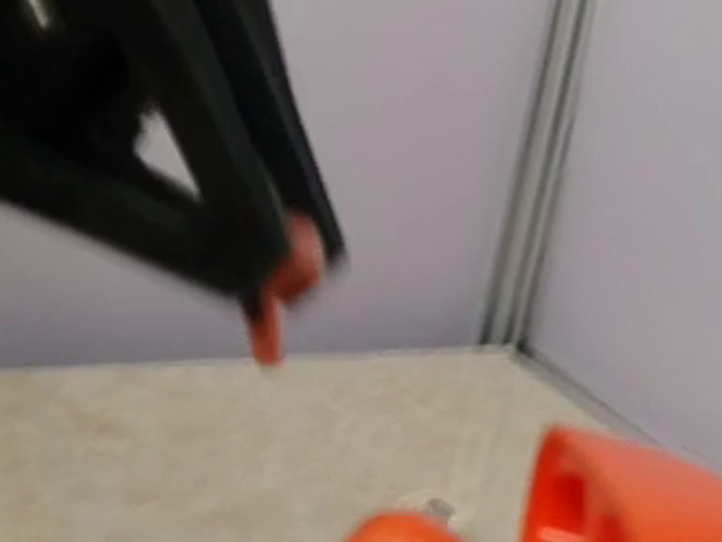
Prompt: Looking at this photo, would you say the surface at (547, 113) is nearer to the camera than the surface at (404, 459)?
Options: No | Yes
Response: No

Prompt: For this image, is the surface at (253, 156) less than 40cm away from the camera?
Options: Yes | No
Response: Yes

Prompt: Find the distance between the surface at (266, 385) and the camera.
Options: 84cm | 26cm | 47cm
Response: 84cm

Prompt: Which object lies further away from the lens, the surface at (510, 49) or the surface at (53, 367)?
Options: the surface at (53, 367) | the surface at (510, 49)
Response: the surface at (510, 49)

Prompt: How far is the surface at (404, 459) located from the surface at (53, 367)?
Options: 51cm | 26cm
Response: 26cm

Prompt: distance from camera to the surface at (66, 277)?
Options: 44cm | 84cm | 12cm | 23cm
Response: 84cm

